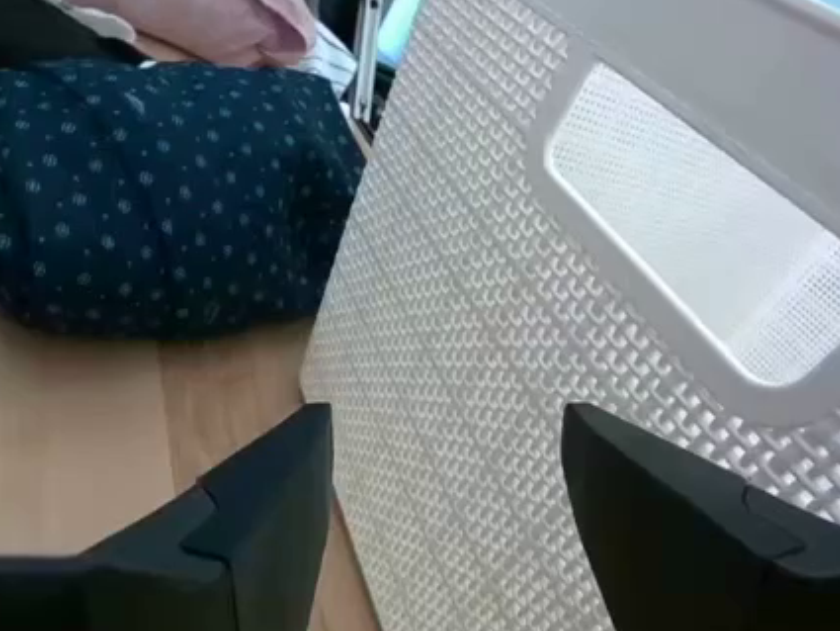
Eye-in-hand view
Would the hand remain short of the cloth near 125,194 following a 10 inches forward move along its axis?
No
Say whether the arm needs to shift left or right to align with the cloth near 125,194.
Left
